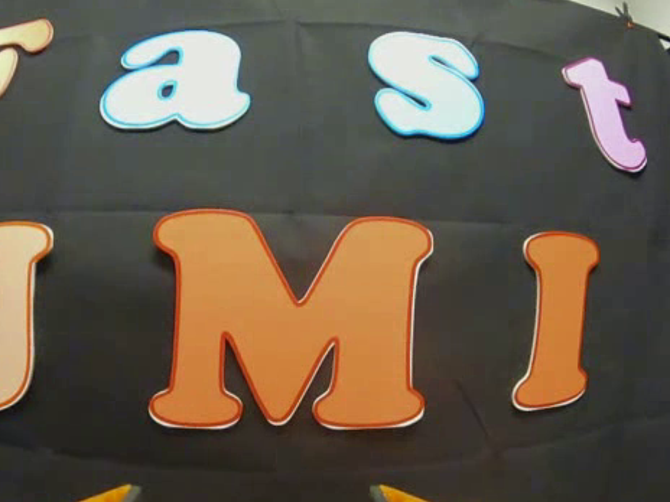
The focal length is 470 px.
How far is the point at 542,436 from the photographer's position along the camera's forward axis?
0.664 metres

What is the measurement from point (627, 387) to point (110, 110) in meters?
1.082

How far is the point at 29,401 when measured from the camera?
521 millimetres

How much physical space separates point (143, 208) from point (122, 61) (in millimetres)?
328

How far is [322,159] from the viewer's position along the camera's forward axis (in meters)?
0.678

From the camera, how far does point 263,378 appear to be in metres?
0.583

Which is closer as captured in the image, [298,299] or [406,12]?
[298,299]

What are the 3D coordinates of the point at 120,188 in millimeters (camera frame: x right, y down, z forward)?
(-307, -109, 612)

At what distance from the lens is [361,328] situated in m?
0.621

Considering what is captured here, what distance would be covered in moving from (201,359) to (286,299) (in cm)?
14.6

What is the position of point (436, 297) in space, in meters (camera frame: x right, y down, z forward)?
(0.148, 0.074, 0.651)

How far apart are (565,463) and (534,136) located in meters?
0.655

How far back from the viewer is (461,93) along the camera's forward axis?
74.6cm

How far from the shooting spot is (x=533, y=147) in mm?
759

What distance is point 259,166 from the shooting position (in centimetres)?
65.9

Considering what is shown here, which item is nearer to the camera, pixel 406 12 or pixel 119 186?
pixel 119 186

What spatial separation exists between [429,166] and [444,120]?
0.106 m

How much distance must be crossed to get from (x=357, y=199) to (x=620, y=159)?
0.601 m

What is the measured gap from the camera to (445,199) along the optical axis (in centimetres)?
69.2

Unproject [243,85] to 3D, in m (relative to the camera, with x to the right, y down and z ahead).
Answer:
(-0.138, -0.306, 0.694)
